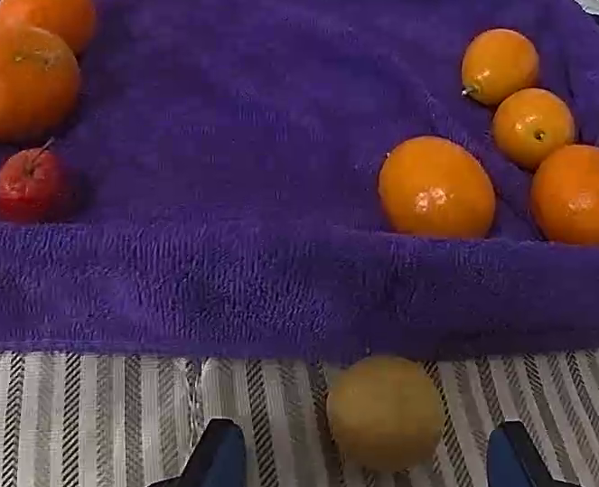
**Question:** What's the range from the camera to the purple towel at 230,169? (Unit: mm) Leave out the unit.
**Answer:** 175

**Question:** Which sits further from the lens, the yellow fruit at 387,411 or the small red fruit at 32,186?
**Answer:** small red fruit

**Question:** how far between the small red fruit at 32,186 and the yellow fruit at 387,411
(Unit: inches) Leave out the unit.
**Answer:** 4.3

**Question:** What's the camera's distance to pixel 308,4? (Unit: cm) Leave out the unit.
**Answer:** 25.0

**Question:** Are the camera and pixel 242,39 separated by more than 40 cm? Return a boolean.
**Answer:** false

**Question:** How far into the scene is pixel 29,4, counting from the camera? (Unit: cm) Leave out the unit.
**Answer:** 17.5

